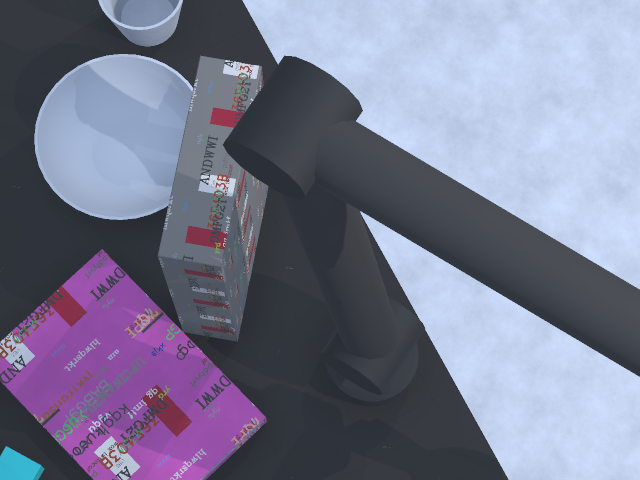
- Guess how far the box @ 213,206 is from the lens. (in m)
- About 1.80 meters.
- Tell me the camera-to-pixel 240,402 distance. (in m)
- About 2.03 meters.
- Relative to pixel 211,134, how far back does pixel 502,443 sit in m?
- About 1.16 meters.
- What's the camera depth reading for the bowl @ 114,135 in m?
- About 2.13 meters.
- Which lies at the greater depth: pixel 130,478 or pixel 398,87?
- Pixel 398,87.
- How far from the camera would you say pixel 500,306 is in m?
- About 3.03 meters.
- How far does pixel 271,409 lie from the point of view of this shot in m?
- About 2.05 meters.
